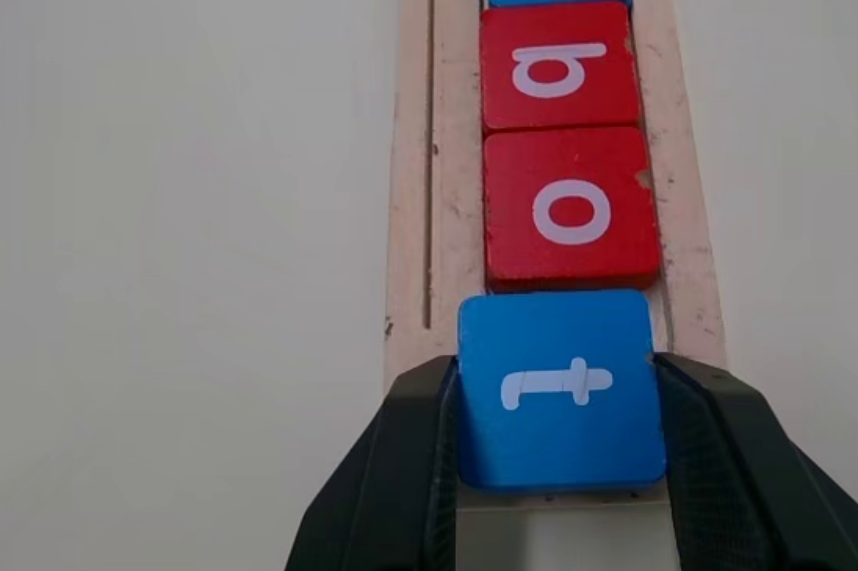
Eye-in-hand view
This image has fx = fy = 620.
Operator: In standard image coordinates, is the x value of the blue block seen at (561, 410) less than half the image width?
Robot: no
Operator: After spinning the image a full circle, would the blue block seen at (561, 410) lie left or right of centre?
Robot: right
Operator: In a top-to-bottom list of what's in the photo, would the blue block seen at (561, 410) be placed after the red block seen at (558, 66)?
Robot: yes
